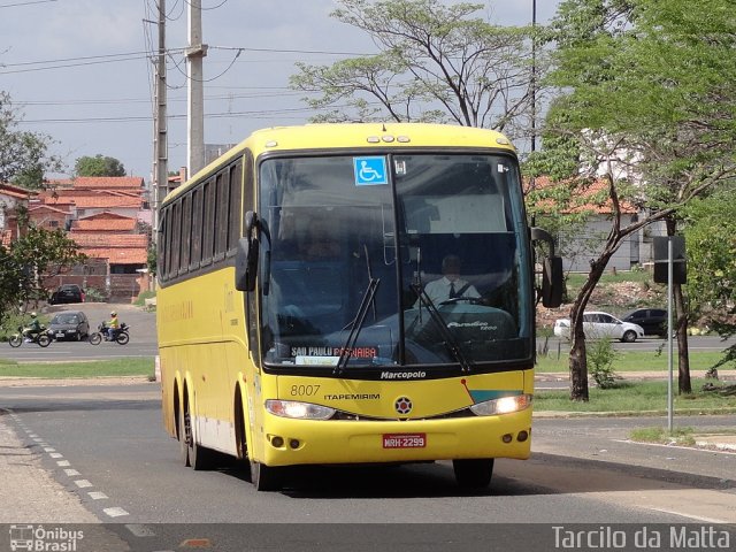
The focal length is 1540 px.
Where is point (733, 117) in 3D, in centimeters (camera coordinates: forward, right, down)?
(2058, 489, -212)

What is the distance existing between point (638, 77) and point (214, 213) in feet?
25.2

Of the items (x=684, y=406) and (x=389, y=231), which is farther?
(x=684, y=406)

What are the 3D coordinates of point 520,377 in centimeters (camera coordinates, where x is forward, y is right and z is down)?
(1448, 144, 96)

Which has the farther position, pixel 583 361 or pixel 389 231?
pixel 583 361

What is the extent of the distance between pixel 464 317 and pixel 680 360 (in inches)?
904

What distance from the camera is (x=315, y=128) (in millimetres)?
15344

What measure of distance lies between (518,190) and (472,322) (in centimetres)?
148

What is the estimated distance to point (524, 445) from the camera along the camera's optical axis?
14.5 m

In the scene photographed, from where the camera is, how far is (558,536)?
11148 mm

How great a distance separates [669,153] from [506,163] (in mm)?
12169

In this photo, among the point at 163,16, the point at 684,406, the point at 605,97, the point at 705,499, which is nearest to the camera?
the point at 705,499

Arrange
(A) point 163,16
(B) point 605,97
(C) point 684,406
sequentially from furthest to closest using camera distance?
(A) point 163,16 → (C) point 684,406 → (B) point 605,97

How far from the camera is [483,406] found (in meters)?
14.3

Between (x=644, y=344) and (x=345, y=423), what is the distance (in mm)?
56189

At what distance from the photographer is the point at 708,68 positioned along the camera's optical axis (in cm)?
1992

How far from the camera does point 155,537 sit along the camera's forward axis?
11609mm

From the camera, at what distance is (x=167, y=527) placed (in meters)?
12.3

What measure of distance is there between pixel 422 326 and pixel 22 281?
22125 millimetres

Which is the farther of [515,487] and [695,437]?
[695,437]

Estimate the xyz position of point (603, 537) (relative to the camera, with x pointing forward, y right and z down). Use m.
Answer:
(10.97, 1.68, 1.87)

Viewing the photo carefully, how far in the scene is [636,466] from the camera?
18375 mm

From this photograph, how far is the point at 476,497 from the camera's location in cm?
1448
